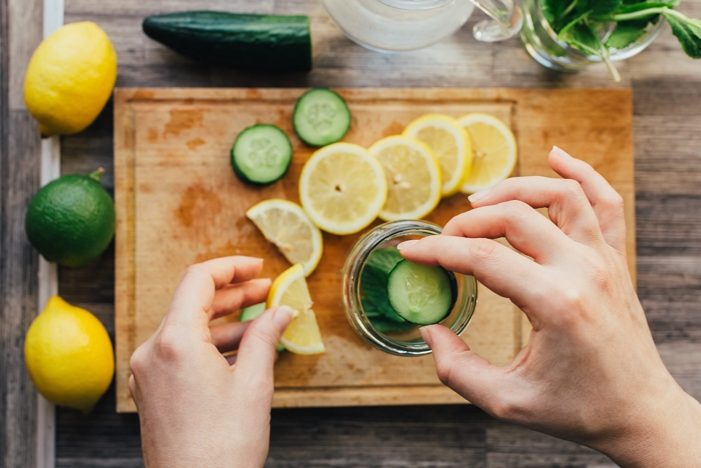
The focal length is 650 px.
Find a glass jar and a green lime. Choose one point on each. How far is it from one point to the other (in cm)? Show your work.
Glass jar: pixel (355, 290), depth ≈ 40.4 cm
Green lime: pixel (71, 219), depth ≈ 43.2 cm
Offset across the image ≈ 19.3 cm
Depth offset = 43.2 - 40.4 = 2.8 cm
Total distance = sqrt(offset across the image^2 + depth offset^2) = sqrt(19.3^2 + 2.8^2) = 19.5 cm
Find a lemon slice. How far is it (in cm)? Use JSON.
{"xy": [342, 188], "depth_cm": 45.6}
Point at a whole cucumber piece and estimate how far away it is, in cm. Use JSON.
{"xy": [236, 39], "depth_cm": 46.3}
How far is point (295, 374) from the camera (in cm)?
47.2
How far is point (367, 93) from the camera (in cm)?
47.4
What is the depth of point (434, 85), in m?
0.49
